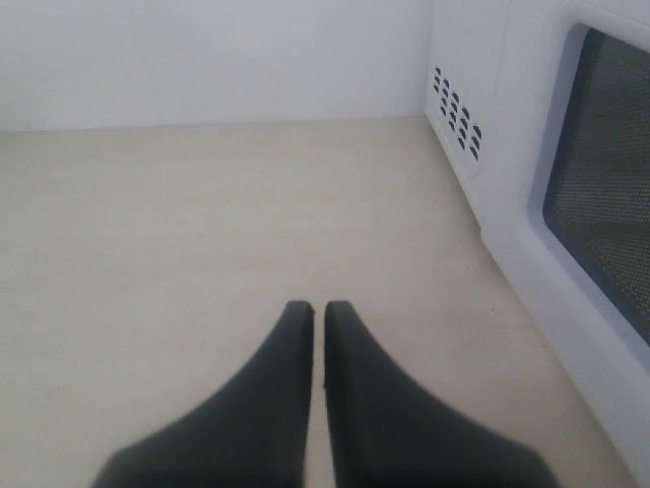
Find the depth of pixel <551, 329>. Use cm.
33.3
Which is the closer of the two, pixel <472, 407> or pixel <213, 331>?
pixel <472, 407>
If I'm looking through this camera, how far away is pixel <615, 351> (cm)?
27.3
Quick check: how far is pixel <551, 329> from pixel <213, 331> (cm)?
23.2
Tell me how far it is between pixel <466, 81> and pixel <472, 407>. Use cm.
28.2
